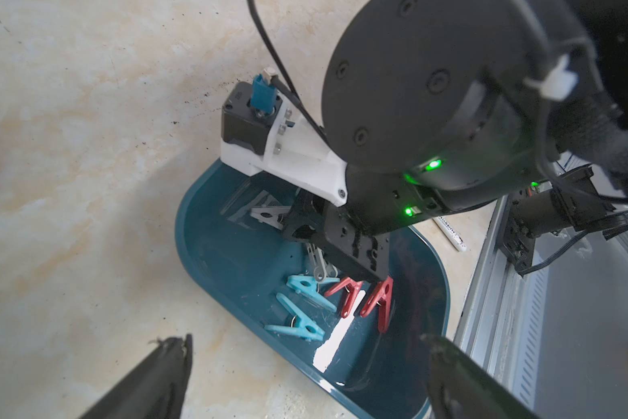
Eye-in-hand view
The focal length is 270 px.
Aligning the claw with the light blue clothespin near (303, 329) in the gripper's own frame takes 1 centimeter right and 12 centimeters down.
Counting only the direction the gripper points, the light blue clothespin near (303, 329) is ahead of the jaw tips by 10 centimeters.
